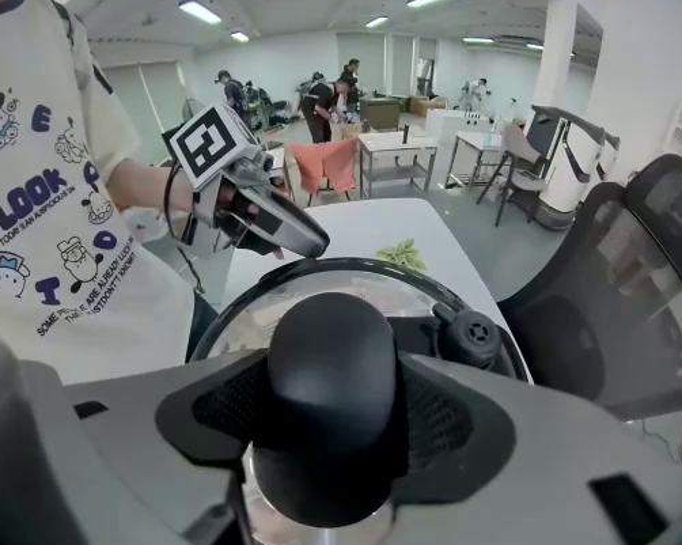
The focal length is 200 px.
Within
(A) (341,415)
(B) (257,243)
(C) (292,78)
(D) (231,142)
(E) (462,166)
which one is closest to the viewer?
(A) (341,415)

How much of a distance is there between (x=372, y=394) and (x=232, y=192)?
0.200 metres

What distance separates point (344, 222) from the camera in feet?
1.834

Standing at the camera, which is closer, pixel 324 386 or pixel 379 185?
pixel 324 386

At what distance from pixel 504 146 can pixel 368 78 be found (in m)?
5.027

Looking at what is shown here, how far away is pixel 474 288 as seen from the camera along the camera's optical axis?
0.394 metres

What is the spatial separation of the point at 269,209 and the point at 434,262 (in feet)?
1.263

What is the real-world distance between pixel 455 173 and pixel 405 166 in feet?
2.829

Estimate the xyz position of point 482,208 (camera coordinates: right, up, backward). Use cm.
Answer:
(144.1, 61.5, -179.1)

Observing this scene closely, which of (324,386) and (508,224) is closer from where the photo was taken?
(324,386)

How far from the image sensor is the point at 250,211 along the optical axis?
18.6cm

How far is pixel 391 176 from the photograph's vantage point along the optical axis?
2025mm

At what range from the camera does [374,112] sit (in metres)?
3.540

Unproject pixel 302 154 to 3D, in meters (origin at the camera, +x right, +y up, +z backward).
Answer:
(-0.341, 1.048, -1.631)

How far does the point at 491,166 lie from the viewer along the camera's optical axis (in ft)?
5.999

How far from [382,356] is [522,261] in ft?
6.494

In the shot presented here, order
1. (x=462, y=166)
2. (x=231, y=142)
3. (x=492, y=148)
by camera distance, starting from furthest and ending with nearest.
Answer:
(x=462, y=166)
(x=492, y=148)
(x=231, y=142)

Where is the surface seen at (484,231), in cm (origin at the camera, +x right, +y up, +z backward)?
(128.1, 33.9, -161.0)

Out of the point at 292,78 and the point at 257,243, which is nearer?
the point at 257,243

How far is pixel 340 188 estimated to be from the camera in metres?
1.950

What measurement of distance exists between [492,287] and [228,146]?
168.1cm

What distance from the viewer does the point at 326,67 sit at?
3.722 m

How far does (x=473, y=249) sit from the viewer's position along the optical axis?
1517 millimetres
